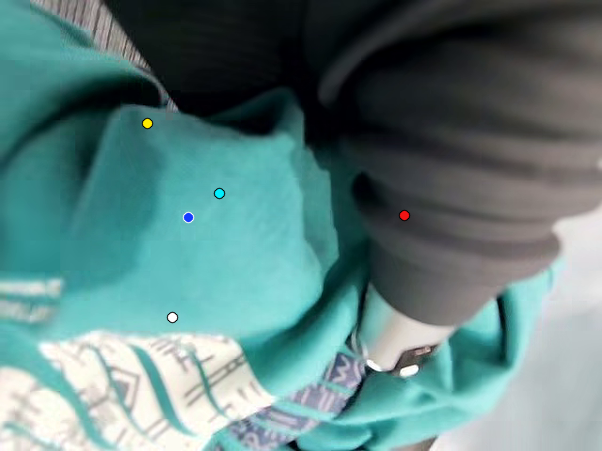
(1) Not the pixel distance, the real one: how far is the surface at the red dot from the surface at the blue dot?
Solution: 56 millimetres
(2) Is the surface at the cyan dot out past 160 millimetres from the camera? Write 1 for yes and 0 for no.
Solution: 0
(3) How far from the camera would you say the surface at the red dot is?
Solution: 78 millimetres
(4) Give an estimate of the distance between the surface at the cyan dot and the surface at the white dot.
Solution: 34 millimetres
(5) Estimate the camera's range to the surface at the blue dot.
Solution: 68 millimetres
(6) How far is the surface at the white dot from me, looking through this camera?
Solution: 73 millimetres
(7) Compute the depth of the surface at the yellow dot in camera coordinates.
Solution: 66 millimetres
